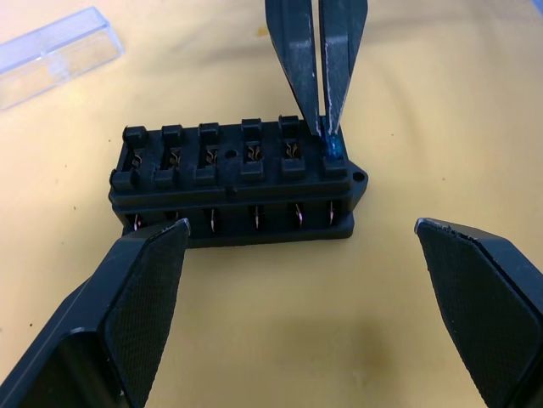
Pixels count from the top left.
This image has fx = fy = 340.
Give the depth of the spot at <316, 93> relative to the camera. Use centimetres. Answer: Approx. 11.8cm.
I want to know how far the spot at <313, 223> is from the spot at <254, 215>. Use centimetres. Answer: Approx. 2.3cm.
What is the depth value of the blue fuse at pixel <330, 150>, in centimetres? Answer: Approx. 11.9cm.
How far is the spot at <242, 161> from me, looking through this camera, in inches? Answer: Approx. 5.0in.
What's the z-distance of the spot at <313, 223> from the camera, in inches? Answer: Approx. 5.2in.
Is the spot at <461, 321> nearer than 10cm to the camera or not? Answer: Yep.
